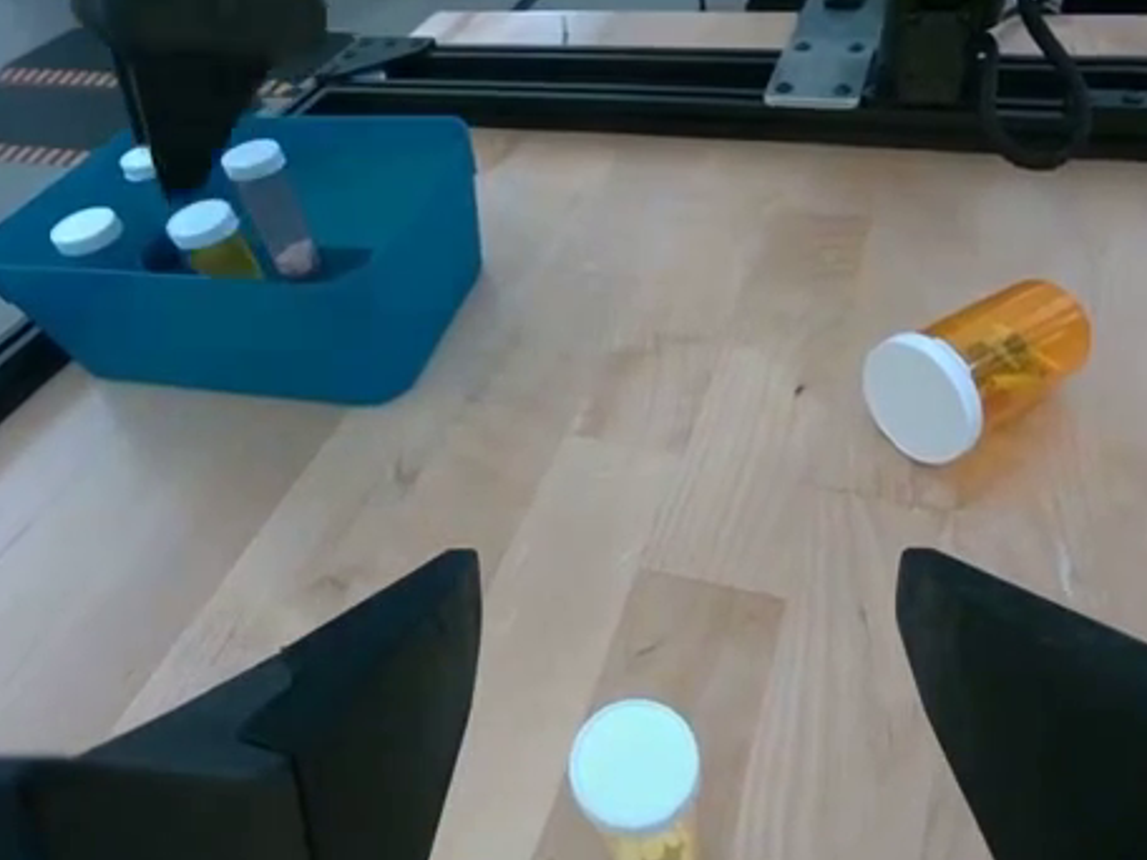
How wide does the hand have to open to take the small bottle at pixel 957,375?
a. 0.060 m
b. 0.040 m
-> b
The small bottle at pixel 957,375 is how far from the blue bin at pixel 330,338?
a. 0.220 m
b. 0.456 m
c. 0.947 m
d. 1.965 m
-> a
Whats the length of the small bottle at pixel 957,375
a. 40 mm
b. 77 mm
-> b
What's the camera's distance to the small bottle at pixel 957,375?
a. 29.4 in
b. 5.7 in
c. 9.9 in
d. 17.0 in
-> c
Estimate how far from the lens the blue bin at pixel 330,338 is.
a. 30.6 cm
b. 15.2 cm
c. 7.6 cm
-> a
